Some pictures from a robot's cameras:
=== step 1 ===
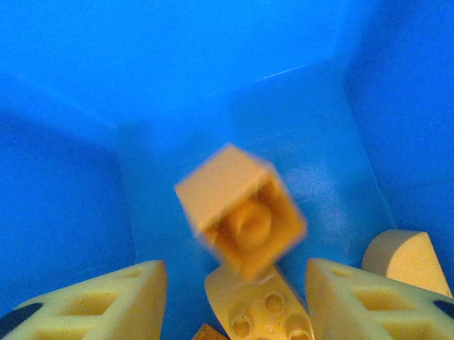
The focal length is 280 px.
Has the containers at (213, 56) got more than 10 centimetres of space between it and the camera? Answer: Yes.
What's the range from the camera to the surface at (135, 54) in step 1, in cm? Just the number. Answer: 10.9
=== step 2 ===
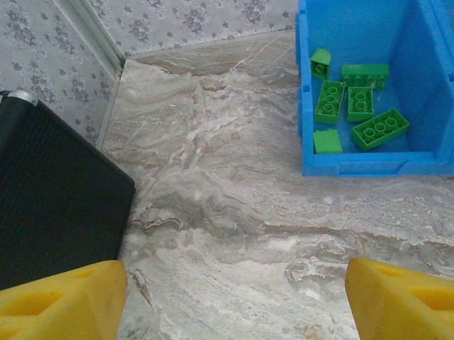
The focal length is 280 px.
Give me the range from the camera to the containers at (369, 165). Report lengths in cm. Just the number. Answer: 31.7
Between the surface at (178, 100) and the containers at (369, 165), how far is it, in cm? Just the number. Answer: 33.0
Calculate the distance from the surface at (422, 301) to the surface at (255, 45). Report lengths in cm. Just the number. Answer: 52.8
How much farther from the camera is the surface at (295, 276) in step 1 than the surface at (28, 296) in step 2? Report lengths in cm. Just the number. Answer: 5.9
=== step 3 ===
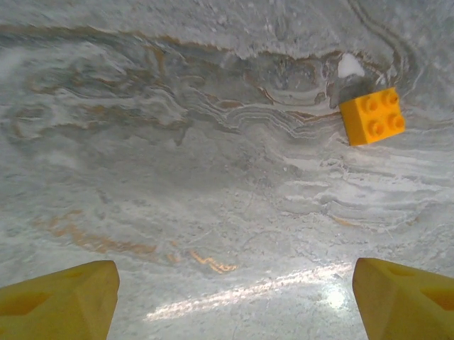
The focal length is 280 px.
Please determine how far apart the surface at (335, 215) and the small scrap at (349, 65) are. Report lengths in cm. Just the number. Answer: 10.9
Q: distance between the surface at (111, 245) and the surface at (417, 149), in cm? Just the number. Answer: 23.0
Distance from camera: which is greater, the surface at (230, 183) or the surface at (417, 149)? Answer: surface at (417, 149)
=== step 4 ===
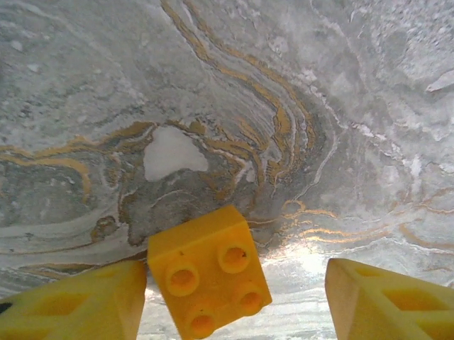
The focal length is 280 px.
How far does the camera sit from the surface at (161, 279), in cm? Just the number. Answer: 8.1
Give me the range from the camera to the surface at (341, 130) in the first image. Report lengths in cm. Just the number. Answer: 13.5
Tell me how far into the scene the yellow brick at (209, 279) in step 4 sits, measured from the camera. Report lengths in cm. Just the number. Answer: 8.4
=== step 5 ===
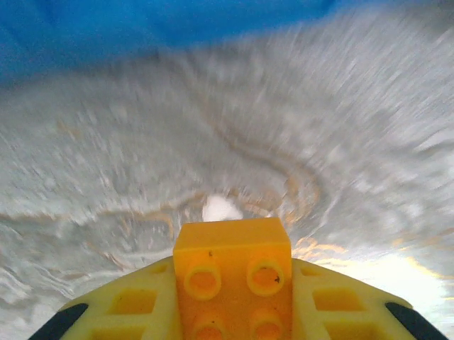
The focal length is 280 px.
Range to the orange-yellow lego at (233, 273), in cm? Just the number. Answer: 7.5
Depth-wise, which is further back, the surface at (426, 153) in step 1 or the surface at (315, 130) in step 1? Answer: surface at (315, 130) in step 1
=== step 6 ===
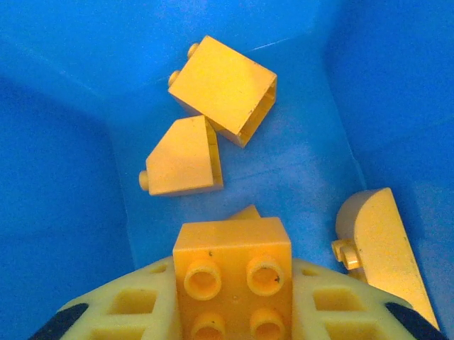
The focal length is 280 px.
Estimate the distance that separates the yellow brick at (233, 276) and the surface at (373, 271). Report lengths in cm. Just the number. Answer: 6.4
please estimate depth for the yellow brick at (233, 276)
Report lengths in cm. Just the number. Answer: 7.5
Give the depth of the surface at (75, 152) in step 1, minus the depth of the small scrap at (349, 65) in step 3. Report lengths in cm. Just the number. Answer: -7.7
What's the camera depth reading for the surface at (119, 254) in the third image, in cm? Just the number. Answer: 16.9
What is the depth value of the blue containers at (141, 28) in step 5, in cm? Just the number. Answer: 9.9
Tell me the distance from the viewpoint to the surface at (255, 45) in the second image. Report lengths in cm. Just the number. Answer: 51.9
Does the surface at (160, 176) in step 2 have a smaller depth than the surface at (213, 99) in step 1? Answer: No.
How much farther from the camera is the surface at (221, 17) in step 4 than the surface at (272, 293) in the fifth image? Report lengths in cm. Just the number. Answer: 2.2
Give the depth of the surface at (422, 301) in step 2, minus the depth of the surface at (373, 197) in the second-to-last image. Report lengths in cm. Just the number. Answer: -8.5
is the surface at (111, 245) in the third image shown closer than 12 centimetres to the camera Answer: No.
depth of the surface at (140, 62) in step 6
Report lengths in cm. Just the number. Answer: 13.9
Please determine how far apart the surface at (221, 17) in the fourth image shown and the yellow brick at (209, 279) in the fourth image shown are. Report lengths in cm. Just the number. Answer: 8.4
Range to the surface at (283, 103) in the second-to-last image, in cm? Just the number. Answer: 14.5
